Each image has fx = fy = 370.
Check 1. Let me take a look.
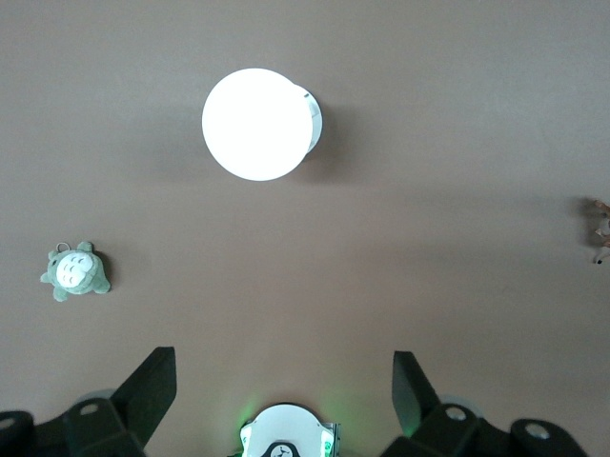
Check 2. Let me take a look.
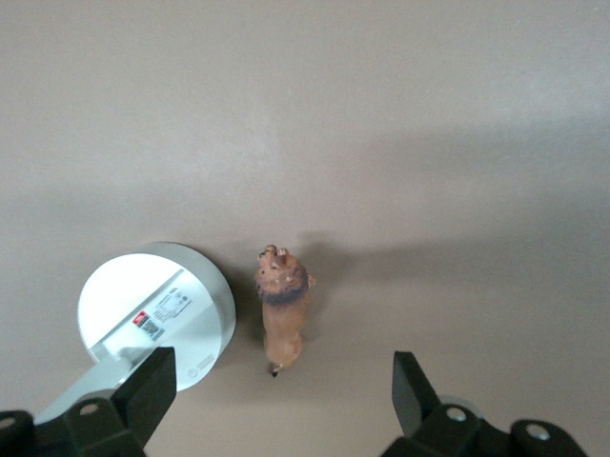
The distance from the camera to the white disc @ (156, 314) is 258 mm.
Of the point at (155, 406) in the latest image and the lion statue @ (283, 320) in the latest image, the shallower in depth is the point at (155, 406) in the latest image.
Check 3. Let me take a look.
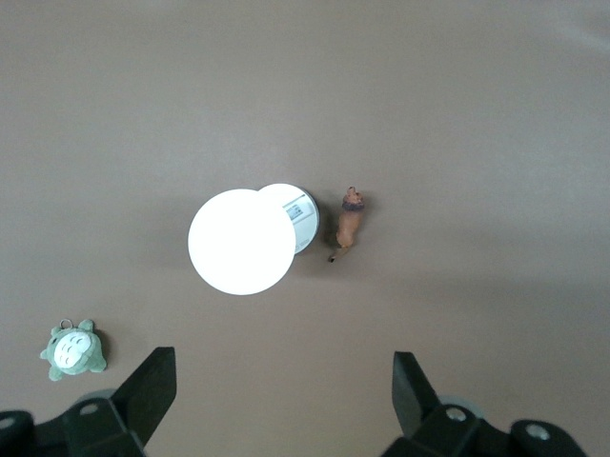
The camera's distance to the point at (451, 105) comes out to 571 mm.
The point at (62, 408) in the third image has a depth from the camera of 713 mm.
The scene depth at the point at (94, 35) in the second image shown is 273 mm.
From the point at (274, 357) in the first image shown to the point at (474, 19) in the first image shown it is 660 mm.
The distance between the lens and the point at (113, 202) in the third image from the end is 645 mm.
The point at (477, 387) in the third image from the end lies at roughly 698 mm from the camera.
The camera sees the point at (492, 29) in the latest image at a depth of 554 mm.
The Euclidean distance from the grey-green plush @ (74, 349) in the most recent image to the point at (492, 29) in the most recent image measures 855 mm.
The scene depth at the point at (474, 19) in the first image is 550 mm.
